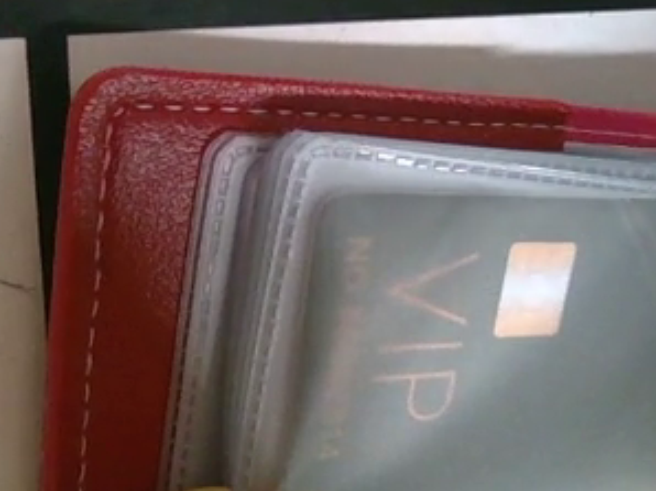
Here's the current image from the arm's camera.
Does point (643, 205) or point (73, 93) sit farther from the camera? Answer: Point (643, 205)
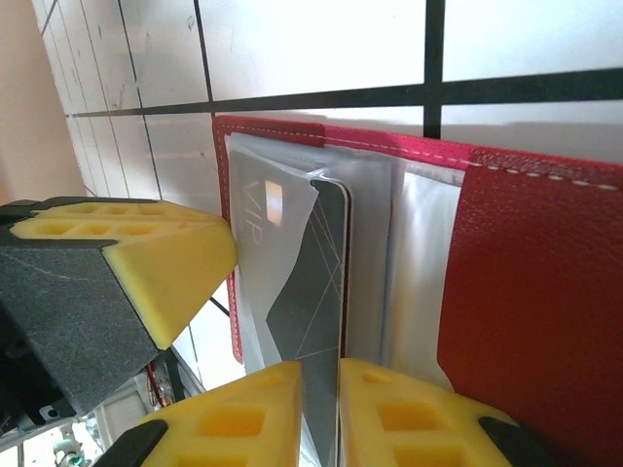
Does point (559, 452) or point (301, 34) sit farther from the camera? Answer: Point (301, 34)
